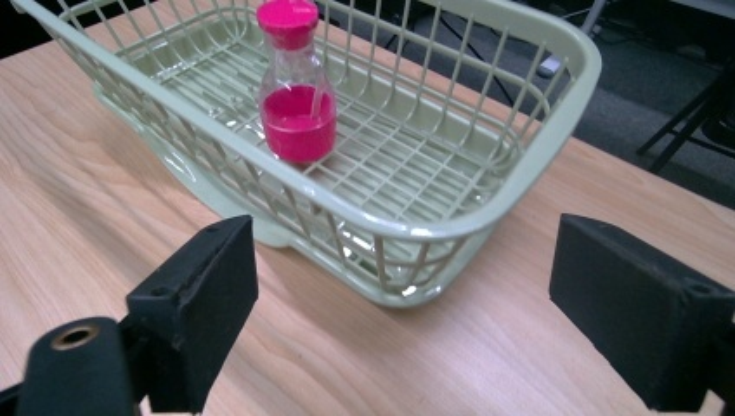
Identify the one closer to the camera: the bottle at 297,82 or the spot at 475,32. the bottle at 297,82
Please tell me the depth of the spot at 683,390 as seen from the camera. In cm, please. 6.6 cm
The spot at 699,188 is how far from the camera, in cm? 116.8 cm
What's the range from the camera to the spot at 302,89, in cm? 28.8 cm
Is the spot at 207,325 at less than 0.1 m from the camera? yes
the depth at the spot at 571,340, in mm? 283 mm
